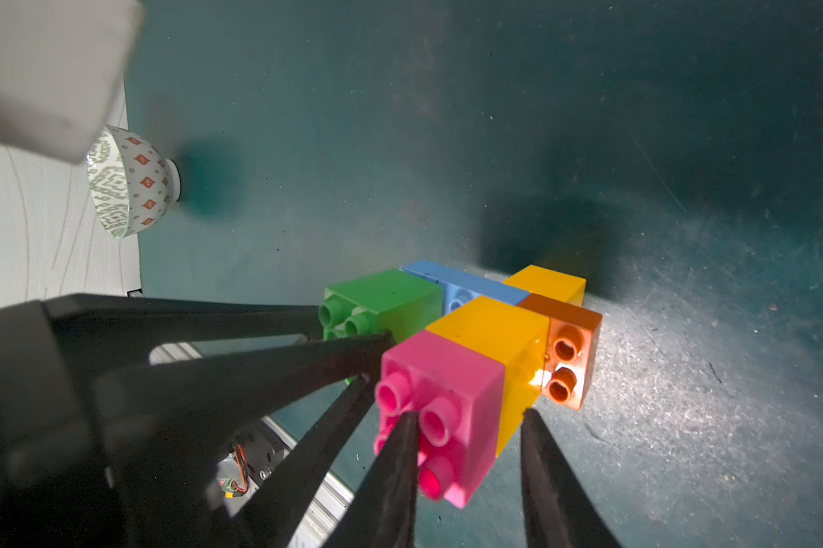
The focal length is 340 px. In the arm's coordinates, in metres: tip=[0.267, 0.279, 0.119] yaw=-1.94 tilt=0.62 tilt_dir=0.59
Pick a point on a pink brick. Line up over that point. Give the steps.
Pink brick: at (441, 365)
Spot straight below the gripper: (462, 432)
Error right in the picture ≈ -0.006 m
Error up in the picture ≈ 0.017 m
Picture right, in the arm's axes = (cos(yaw), sin(yaw)) = (cos(-1.94), sin(-1.94)) = (-0.361, -0.933)
Picture up, in the arm's axes = (-sin(yaw), cos(yaw)) = (0.933, -0.361)
Move = error right × picture right + error up × picture up = -0.006 × (-0.361, -0.933) + 0.017 × (0.933, -0.361) = (0.018, -0.001) m
Target = tip + move = (0.267, 0.279) + (0.018, -0.001) = (0.285, 0.278) m
Length of the move = √(0.018² + (-0.001)²) = 0.018 m
Lined up before the move (within 0.02 m)? 0.018 < 0.02, so yes
